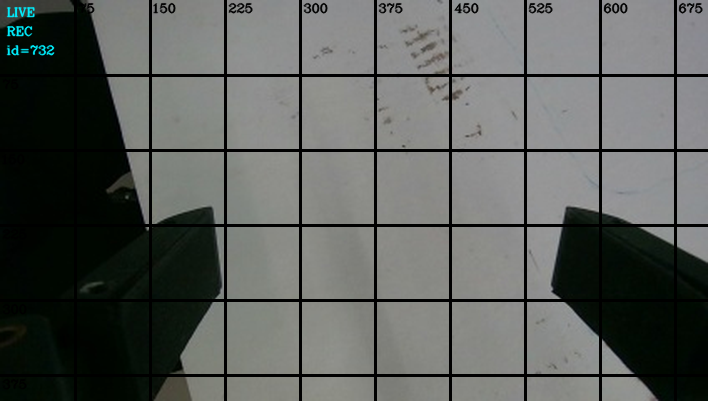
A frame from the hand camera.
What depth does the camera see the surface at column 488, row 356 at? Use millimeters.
229 millimetres
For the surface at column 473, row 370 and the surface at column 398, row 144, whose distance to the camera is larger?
the surface at column 398, row 144
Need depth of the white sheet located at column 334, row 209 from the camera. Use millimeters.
250 millimetres
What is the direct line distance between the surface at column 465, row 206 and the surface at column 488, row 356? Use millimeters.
98 millimetres
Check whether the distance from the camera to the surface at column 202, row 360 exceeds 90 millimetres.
yep
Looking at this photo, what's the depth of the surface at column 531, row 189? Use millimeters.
256 millimetres
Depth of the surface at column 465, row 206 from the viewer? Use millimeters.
252 millimetres
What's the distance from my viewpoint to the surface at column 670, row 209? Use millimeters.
254 millimetres
